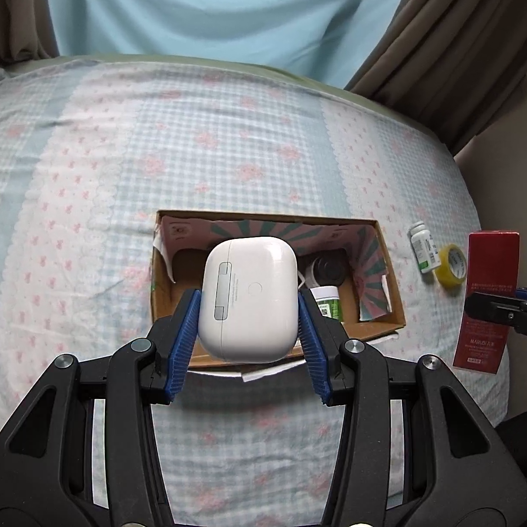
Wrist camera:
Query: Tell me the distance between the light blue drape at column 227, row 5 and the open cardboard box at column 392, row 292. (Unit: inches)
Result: 36.0
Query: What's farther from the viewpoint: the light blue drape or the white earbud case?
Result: light blue drape
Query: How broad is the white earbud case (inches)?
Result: 1.5
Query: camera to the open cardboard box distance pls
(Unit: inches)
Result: 13.3
